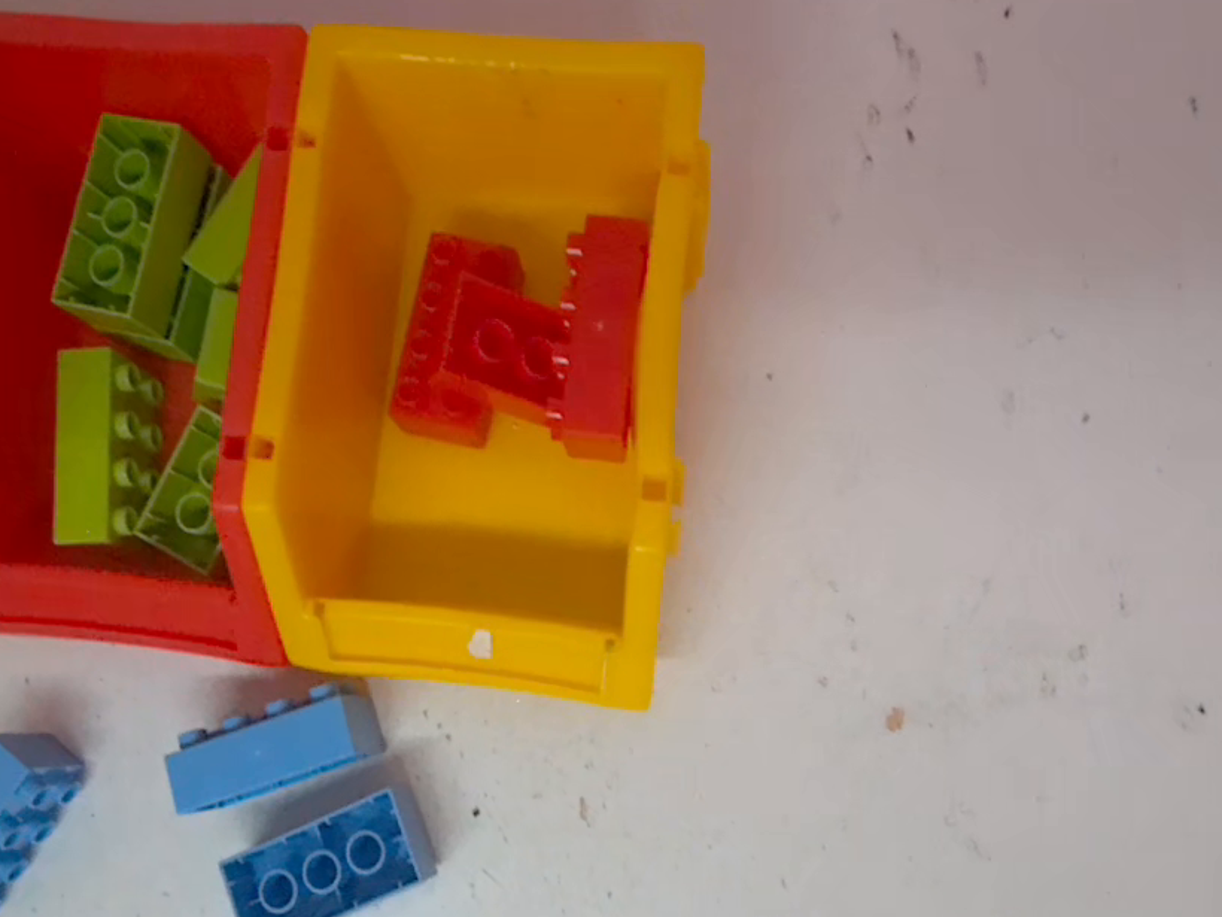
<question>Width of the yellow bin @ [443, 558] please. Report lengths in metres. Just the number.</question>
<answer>0.118</answer>
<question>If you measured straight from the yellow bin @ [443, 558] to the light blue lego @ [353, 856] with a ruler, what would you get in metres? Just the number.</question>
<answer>0.100</answer>
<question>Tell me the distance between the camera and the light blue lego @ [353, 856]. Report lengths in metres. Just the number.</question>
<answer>0.332</answer>
